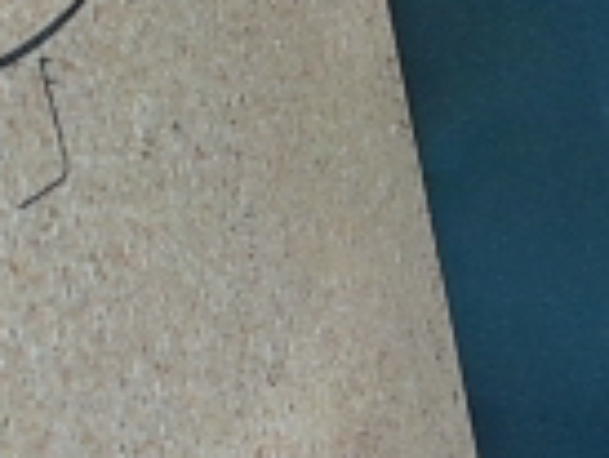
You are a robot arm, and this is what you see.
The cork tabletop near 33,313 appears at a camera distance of 0.239 m.
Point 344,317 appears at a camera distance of 0.386 m.
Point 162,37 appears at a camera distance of 0.294 m.
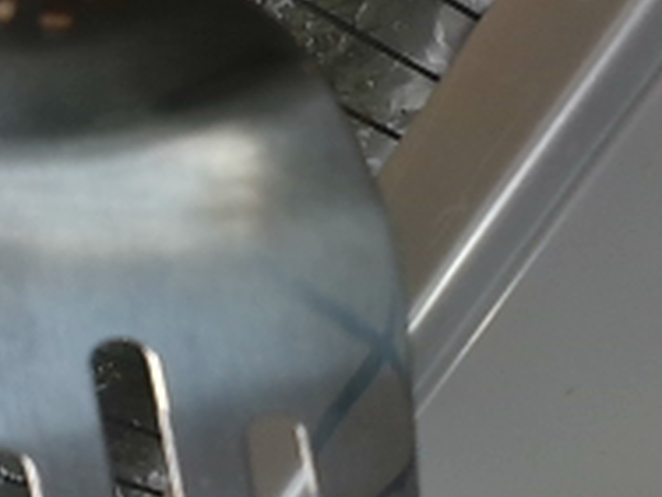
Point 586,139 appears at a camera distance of 0.160 m.
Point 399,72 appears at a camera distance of 0.342 m.
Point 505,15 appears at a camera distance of 0.166 m.
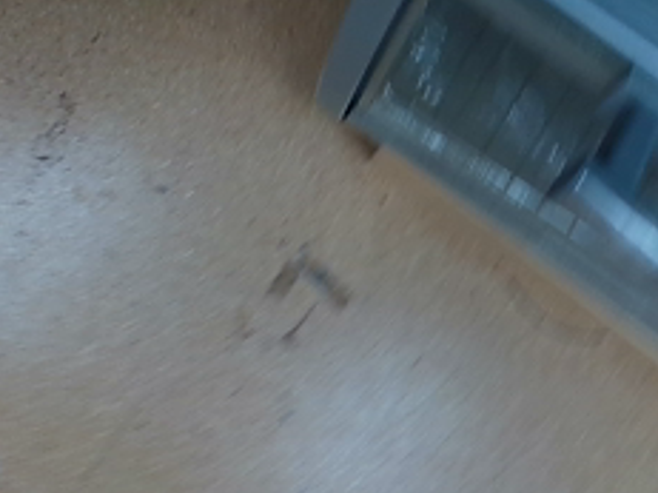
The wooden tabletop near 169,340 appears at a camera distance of 0.509 m.
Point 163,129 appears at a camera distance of 0.512 m.
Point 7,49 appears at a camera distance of 0.506 m.
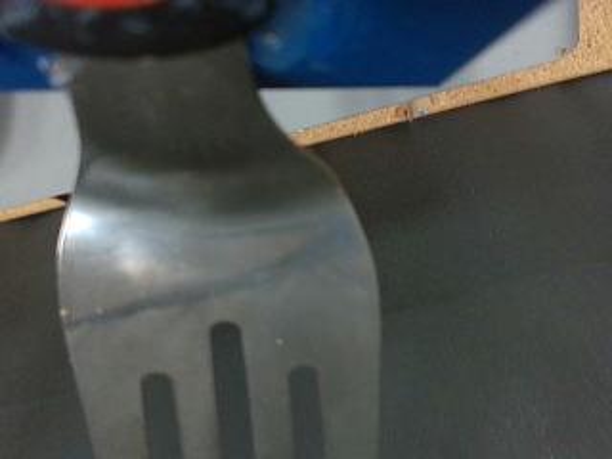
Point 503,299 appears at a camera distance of 0.315 m.
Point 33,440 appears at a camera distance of 0.347 m.
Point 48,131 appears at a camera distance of 0.197 m.
